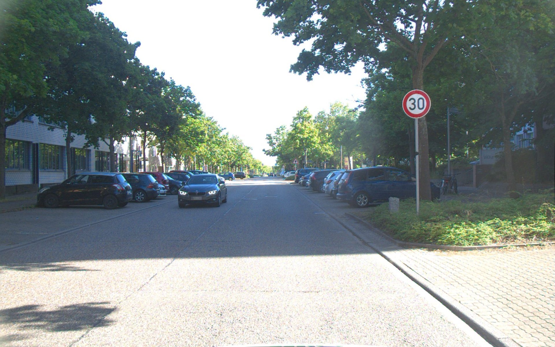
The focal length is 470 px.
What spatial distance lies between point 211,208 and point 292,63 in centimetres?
695

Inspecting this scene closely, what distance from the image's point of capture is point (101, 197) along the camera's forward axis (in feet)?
63.9

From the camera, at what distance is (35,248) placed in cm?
968

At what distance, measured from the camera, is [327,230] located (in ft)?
40.1

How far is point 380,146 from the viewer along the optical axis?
4334cm

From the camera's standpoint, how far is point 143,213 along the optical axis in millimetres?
17526

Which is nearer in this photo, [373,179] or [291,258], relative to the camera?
[291,258]

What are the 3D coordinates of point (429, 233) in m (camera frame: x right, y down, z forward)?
(2.98, 1.21, 9.44)

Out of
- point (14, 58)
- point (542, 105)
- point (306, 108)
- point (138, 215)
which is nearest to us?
point (14, 58)

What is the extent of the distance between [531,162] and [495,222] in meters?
19.3

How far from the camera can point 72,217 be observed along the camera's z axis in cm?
1575

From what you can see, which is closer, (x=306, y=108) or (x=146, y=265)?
(x=146, y=265)

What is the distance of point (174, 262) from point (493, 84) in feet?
51.9

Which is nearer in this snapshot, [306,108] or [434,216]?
[434,216]

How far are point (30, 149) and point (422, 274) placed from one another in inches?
1383

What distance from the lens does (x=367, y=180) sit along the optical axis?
1900cm

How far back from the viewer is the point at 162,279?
6725 mm

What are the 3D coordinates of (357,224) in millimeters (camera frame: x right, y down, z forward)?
(2129, 1450, 13151)

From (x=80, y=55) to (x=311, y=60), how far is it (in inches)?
548

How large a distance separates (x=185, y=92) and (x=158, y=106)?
48.0 ft

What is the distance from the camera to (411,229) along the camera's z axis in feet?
31.7

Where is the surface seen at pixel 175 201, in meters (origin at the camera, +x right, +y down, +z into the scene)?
(-5.60, 1.57, 24.63)

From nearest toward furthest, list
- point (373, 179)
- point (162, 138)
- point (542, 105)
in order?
point (373, 179) < point (542, 105) < point (162, 138)
